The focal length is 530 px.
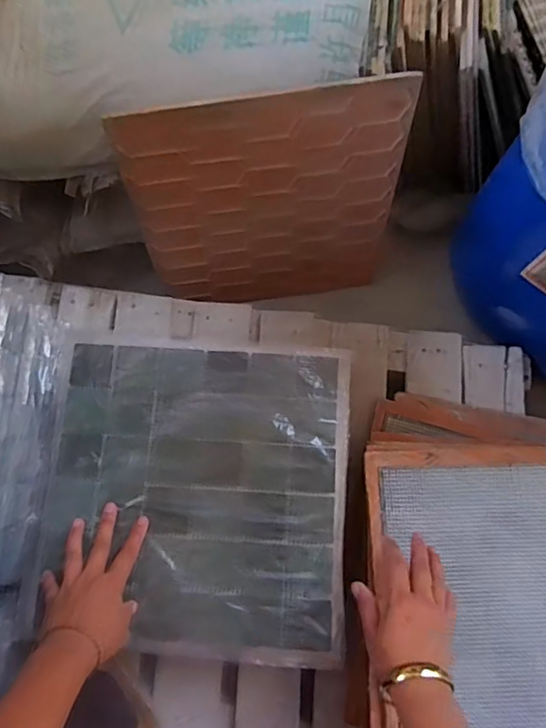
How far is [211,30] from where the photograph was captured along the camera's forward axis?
1.798 feet

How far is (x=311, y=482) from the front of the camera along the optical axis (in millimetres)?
596

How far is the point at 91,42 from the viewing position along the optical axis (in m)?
0.553

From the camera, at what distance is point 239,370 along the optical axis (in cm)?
63.0

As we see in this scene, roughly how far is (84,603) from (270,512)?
0.677 feet

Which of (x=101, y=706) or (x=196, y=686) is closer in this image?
(x=101, y=706)

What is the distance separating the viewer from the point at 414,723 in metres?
0.429

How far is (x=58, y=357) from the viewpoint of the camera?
0.746 m

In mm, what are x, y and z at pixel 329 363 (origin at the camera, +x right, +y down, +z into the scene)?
(67, -1, 631)

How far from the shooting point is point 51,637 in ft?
1.472

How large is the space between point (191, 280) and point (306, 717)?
0.633m

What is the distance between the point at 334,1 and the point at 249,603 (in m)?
0.646

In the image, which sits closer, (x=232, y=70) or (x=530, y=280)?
(x=232, y=70)

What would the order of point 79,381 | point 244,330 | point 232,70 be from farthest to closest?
point 244,330
point 79,381
point 232,70

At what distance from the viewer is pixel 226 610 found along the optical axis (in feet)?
1.841

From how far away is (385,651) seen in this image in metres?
0.473

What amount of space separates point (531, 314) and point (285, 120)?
0.439m

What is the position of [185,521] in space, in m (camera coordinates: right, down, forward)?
(-0.098, 0.174, 0.590)

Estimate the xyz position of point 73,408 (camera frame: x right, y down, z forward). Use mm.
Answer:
(-240, 53, 629)

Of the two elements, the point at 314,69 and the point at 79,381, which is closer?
the point at 314,69

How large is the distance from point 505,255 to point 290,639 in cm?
51.2

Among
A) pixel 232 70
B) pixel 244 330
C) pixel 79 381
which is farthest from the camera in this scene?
pixel 244 330

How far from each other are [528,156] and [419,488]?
1.248 feet
